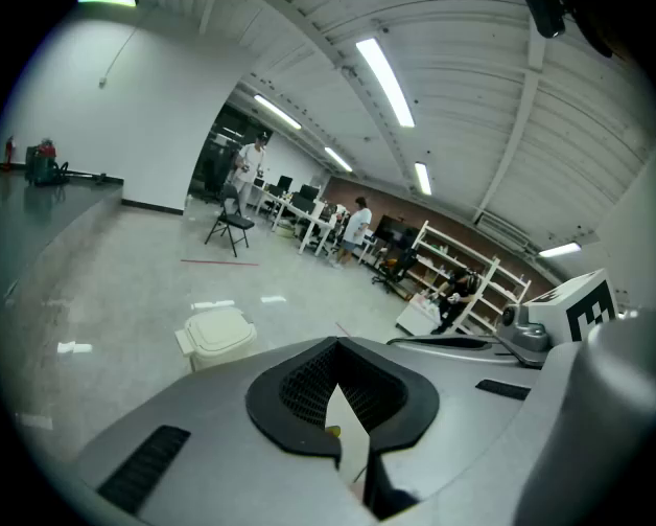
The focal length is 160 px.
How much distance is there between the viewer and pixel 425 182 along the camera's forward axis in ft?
8.772

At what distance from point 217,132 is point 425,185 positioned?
5.524m

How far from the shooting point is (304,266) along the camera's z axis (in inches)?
102.44

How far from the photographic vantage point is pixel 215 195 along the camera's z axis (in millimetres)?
3397

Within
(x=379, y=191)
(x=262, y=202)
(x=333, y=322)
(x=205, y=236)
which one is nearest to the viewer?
(x=333, y=322)

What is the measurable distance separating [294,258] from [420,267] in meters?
3.313

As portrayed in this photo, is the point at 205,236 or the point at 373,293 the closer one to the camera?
the point at 205,236

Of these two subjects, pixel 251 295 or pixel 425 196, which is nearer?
pixel 251 295

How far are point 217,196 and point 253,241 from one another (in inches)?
89.81

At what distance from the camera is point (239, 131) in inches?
136.35

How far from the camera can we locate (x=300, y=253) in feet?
9.758

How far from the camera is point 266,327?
3.699 ft

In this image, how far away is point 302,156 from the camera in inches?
203.48

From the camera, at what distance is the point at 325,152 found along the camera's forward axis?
15.468 ft

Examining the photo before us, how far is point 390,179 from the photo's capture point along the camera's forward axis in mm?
4466

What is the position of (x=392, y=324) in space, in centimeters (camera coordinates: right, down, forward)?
(92.4, 89.5, 210.8)

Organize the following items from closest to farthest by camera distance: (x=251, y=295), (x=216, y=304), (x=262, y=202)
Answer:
(x=216, y=304) < (x=251, y=295) < (x=262, y=202)

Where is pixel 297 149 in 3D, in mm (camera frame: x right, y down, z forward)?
(-1123, -4088, 4905)

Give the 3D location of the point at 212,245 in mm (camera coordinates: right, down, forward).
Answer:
(-1448, -219, 1735)

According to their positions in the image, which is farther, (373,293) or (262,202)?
(262,202)

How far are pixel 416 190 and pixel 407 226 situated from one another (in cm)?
115.9

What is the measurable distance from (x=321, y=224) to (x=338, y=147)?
2.973 metres

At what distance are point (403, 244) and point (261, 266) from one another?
385.0cm
